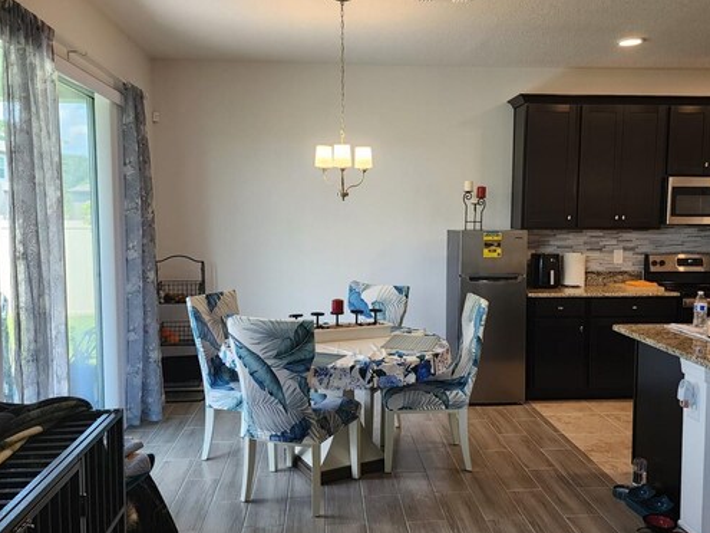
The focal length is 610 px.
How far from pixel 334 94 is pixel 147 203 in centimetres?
179

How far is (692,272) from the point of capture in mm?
5207

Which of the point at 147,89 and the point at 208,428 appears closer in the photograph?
the point at 208,428

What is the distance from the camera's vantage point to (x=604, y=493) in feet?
10.4

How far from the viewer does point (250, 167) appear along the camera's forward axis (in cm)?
515

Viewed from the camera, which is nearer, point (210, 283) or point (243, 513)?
point (243, 513)

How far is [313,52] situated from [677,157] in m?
3.04

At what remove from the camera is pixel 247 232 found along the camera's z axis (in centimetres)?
518

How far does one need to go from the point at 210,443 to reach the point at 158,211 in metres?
2.22

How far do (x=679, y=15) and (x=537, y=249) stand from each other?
213cm

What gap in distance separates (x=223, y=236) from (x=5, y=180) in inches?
104

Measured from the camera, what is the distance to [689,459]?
104 inches

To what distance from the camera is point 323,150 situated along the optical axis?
3545 mm

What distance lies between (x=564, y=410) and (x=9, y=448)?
4.06m

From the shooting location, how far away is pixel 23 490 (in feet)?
4.39

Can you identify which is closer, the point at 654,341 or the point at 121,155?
the point at 654,341

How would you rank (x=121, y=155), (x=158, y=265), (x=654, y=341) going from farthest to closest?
(x=158, y=265) > (x=121, y=155) > (x=654, y=341)

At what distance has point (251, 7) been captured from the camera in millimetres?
3717

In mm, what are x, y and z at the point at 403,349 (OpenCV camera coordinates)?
(261, 442, 3249)

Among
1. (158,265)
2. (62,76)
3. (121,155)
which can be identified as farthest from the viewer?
(158,265)

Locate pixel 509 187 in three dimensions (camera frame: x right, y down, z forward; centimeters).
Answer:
(134, -68, 524)

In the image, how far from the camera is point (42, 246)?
278 centimetres

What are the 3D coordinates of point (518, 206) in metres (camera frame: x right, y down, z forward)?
(1.36, -0.50, 5.04)
